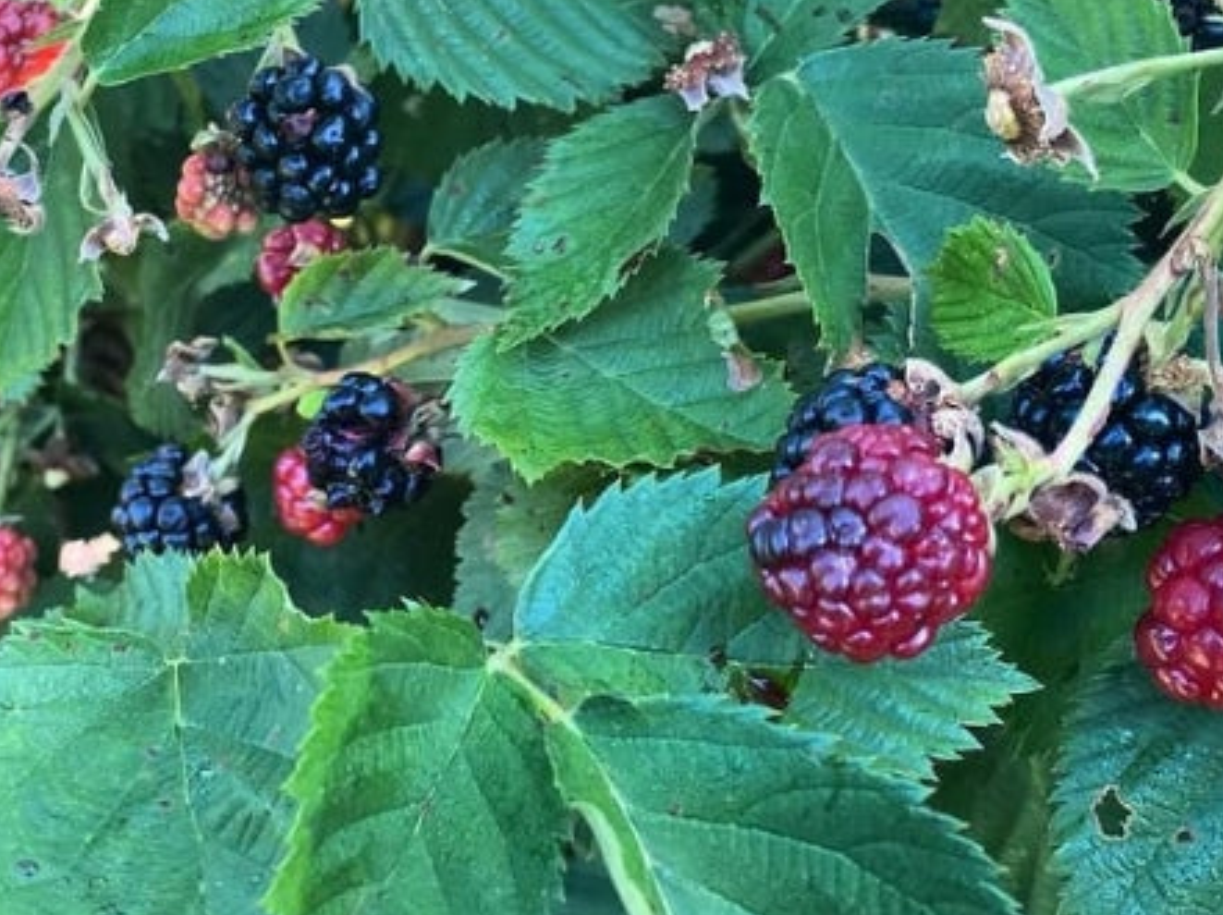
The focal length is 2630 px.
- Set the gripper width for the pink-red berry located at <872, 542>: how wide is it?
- approximately 2.1 cm
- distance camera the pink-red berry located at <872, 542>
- approximately 22.8 cm
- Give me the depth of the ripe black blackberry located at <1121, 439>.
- approximately 24.4 cm
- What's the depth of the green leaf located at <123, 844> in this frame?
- approximately 27.1 cm
